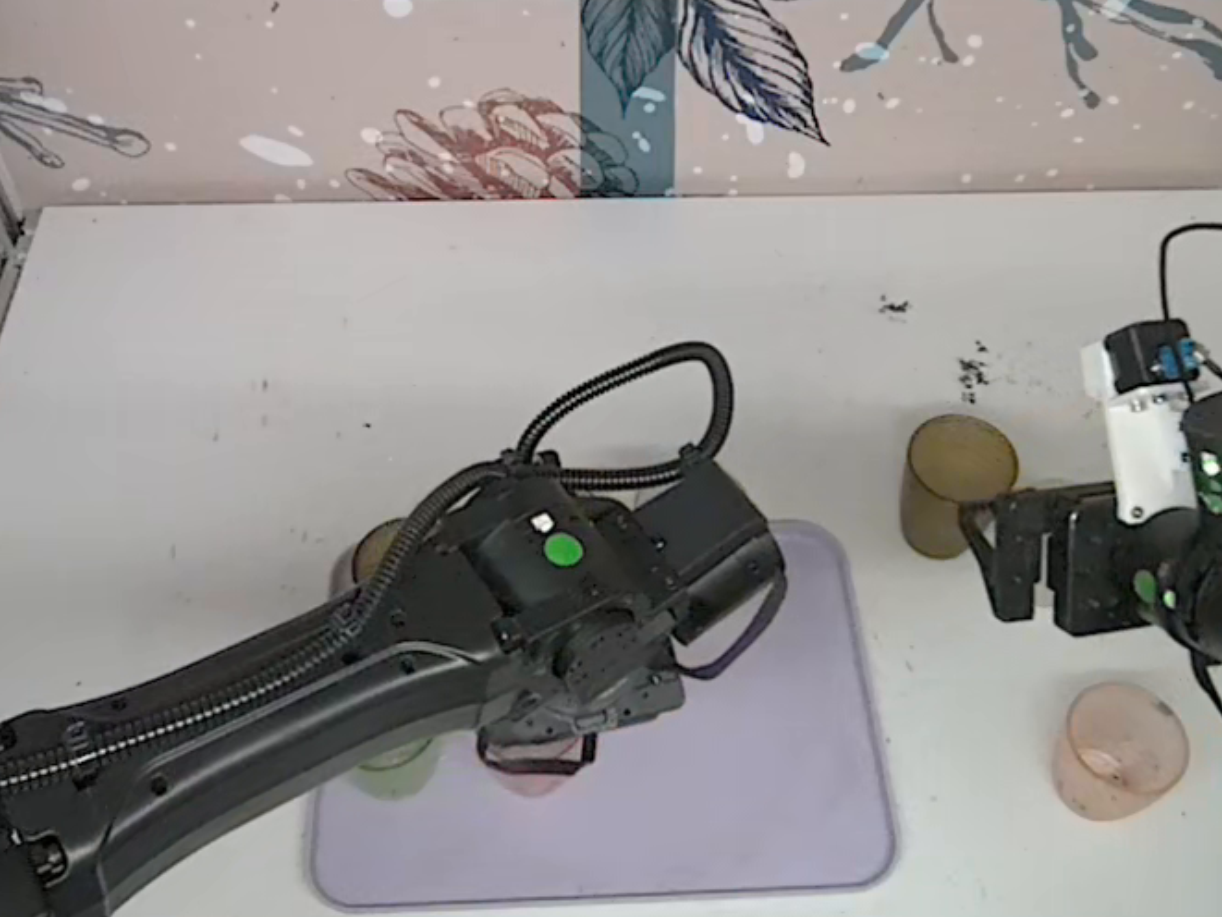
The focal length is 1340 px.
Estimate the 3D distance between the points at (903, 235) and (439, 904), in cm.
69.3
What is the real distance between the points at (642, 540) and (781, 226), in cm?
68.5
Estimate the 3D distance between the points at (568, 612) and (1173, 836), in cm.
56.9
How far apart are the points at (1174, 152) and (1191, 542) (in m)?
0.712
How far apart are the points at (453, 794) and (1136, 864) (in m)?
0.437
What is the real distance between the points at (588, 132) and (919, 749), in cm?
59.7
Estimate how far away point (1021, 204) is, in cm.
125.1
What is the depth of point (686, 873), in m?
0.857
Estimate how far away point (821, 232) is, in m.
1.226
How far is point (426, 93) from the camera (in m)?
1.177
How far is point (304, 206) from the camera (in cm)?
125.6
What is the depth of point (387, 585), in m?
0.500
